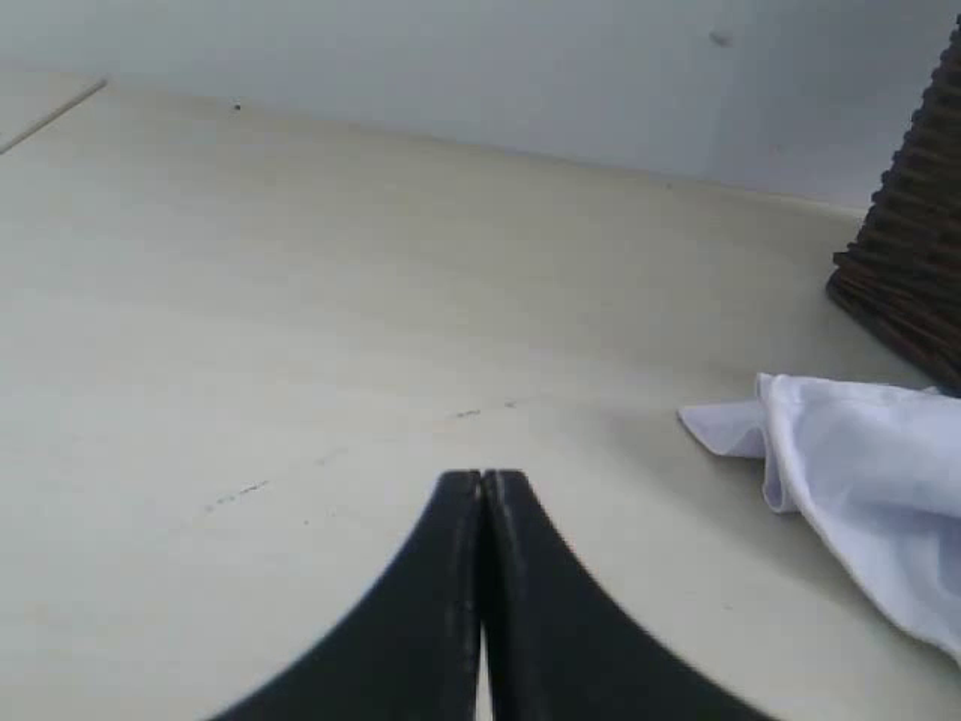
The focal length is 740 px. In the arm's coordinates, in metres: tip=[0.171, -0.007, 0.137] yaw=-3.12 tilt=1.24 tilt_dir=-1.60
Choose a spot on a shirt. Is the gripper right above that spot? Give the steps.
Shirt: at (856, 467)
Where the gripper would land: below the picture
Gap right in the picture ≈ 0.190 m
Gap up in the picture ≈ 0.146 m
Picture right, in the arm's axes = (cos(yaw), sin(yaw)) = (cos(-3.12), sin(-3.12)) = (-1.000, -0.022)
Picture up, in the arm's axes = (-sin(yaw), cos(yaw)) = (0.022, -1.000)
Move = gap right * picture right + gap up * picture up = 0.190 * (-1.000, -0.022) + 0.146 * (0.022, -1.000) = (-0.187, -0.150) m
New position = tip + move = (0.171, -0.007) + (-0.187, -0.150) = (-0.016, -0.157) m
Distance to move = sqrt((-0.187)^2 + (-0.150)^2) = 0.240 m
Lined up (within 0.02 m)? 0.240 >= 0.02, so no
